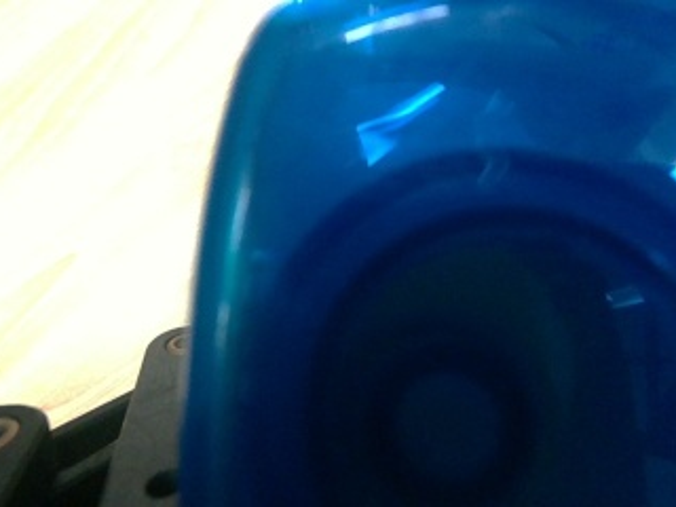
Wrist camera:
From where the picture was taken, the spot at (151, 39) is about 0.250 m away.
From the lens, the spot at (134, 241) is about 0.228 m away.
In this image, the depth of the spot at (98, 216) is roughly 0.231 m.
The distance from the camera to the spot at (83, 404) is 0.212 m.
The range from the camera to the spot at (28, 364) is 0.218 m.
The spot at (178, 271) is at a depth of 0.224 m.
